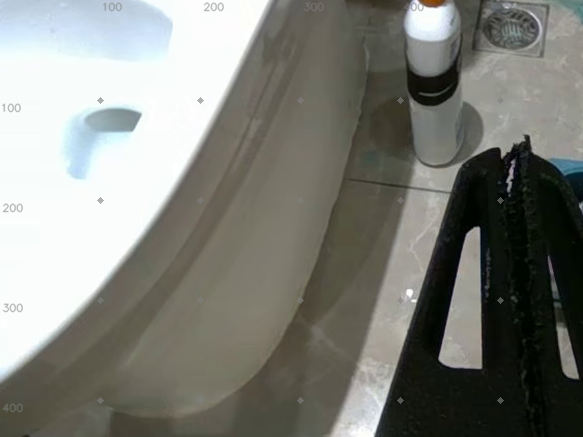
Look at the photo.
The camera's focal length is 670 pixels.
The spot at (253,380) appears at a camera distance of 74.7 centimetres.
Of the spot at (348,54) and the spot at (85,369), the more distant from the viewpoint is the spot at (348,54).
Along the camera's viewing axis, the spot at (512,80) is 84.8 centimetres out.
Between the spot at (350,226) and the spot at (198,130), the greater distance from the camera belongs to the spot at (350,226).
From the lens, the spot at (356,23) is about 94.5 centimetres away.
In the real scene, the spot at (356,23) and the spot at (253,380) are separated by 51.0 centimetres, point to point.
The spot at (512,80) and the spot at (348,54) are 22.6 centimetres apart.
